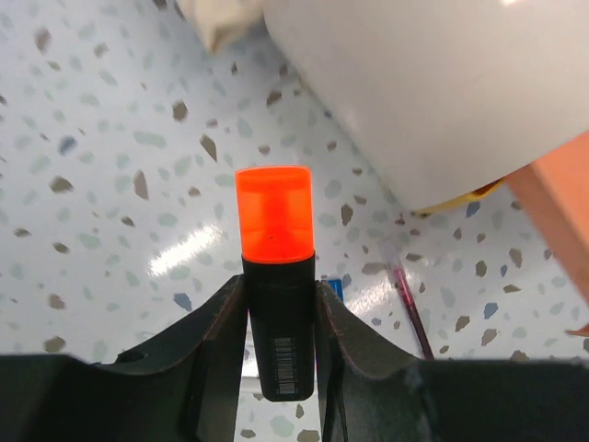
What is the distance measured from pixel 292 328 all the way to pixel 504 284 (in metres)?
0.305

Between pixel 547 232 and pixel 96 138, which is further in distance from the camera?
pixel 96 138

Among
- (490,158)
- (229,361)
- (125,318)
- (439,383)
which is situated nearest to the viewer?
(439,383)

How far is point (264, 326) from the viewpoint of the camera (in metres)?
0.138

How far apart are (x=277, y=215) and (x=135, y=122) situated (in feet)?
0.923

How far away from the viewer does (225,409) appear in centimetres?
9.1

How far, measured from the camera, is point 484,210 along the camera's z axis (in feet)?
1.183

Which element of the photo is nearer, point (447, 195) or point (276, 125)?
point (447, 195)

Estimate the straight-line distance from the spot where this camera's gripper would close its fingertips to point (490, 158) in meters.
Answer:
0.102

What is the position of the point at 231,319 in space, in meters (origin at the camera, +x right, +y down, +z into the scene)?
(-0.019, 0.026, 0.096)

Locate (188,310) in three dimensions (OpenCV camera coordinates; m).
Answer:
(-0.106, 0.082, 0.337)

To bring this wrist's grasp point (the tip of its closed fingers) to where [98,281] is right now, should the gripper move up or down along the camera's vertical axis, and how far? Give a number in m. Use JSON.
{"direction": "down", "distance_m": 0.029}

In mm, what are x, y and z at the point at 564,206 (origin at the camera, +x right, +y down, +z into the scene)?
(124, -8, 166)

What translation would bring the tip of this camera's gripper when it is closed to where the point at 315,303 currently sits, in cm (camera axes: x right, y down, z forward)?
(1.3, 0.3, -2.4)

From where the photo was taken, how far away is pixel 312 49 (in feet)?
0.691

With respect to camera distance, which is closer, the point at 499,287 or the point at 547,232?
the point at 547,232

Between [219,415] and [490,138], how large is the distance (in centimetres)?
13.8

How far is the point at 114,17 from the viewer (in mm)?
343

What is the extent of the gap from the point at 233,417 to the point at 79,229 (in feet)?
1.000

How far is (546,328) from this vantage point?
0.360m

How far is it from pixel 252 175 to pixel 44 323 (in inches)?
12.65

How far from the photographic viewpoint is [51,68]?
1.106ft

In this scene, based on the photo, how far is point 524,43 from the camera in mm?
119

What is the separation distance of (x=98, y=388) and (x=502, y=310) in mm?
397

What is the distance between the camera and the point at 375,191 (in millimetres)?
354

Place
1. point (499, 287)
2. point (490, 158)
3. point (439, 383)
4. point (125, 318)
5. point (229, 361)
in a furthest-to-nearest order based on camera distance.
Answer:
1. point (499, 287)
2. point (125, 318)
3. point (490, 158)
4. point (229, 361)
5. point (439, 383)

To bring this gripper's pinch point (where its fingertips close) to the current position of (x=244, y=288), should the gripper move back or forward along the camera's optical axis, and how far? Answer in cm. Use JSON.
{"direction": "back", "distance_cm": 1.9}
